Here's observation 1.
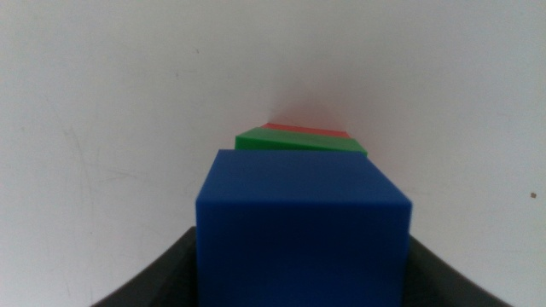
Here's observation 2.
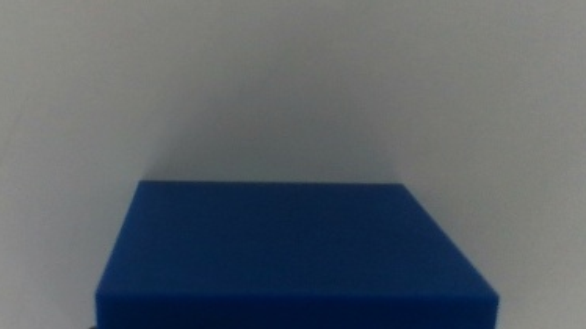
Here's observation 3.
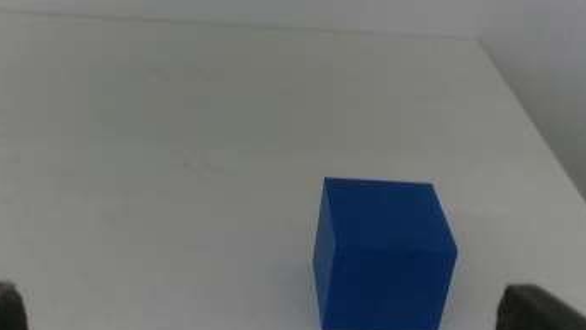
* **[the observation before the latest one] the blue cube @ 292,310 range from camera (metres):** 0.095
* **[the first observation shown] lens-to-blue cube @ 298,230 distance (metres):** 0.100
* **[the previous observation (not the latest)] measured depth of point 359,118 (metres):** 0.148
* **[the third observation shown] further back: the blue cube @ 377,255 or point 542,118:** point 542,118
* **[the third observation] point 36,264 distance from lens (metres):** 0.365
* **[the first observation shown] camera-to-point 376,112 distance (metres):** 0.234
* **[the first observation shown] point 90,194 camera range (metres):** 0.256
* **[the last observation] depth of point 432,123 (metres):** 0.537
